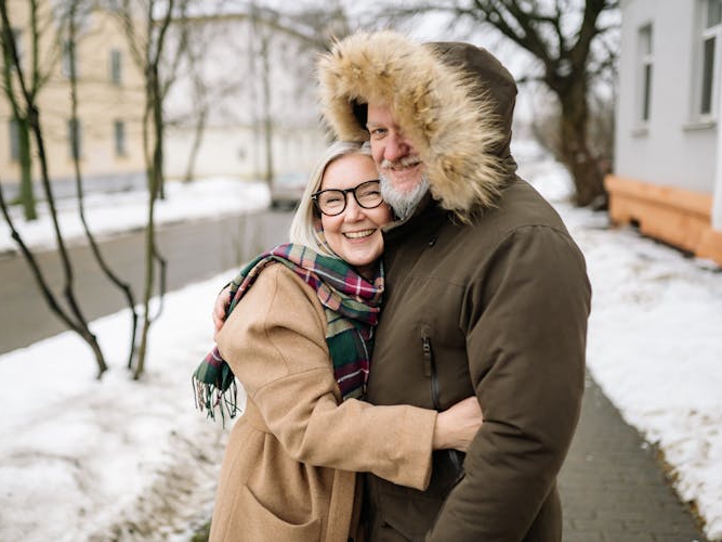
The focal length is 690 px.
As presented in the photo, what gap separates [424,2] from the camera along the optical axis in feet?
58.9

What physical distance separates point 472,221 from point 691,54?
9668 mm

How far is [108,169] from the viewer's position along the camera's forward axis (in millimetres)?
30958

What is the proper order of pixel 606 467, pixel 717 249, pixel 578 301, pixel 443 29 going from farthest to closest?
pixel 443 29
pixel 717 249
pixel 606 467
pixel 578 301

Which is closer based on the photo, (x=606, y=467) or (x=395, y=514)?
(x=395, y=514)

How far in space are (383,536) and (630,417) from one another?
3.52 metres

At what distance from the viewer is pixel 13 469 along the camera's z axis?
3807 mm

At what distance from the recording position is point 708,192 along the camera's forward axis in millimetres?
9297

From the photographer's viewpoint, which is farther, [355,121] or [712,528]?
[712,528]

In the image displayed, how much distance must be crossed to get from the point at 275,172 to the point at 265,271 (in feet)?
144

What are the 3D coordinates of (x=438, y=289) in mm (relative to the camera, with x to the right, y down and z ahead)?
(189, 46, 1673)

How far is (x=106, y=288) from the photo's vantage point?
1061 centimetres

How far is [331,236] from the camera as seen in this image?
203cm

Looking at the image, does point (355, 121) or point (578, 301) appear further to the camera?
point (355, 121)

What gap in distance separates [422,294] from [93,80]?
2806cm

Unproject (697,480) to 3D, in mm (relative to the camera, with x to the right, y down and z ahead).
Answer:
(1826, 1137, 3770)

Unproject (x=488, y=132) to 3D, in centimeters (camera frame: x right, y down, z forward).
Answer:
(31, -33, 167)

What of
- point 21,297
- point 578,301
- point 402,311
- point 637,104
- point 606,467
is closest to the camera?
point 578,301

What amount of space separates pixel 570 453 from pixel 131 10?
286 inches

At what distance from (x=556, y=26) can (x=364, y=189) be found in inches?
683

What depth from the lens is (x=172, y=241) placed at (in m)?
16.7

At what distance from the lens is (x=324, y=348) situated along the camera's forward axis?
1.84m

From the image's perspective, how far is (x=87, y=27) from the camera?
975 inches
